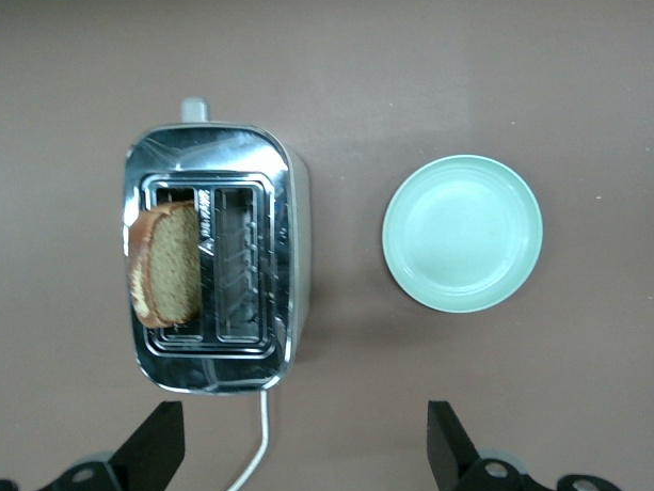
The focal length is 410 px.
[request] distance the pale green plate at pixel (463, 233) and the toaster at pixel (292, 206)
[mm] No need to be exact. Answer in JSON.
[reply] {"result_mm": 264}
[request] Depth to the pale green plate at pixel (463, 233), please. [mm] No need to be exact. Answer in JSON.
[reply] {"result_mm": 534}
[request] Which sits in front relative to the camera, the toaster at pixel (292, 206) or point (249, 420)? Answer in JSON.
[reply] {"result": "toaster at pixel (292, 206)"}
[request] How far does point (52, 294) lie from the point of view of this shot in mm? No need to be exact. Answer in JSON.
[reply] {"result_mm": 571}
[request] By how much does the camera's distance to point (431, 67) exceed its distance to point (265, 314) in mm? No need to be exact. Answer in JSON.
[reply] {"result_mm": 138}
[request] How far is point (348, 339) from where the picture was taken in mm? No need to be exact. Answer in JSON.
[reply] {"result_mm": 564}
[request] what is distance of point (466, 416) to the camera
[mm] No need to be exact. Answer in JSON.
[reply] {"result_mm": 570}
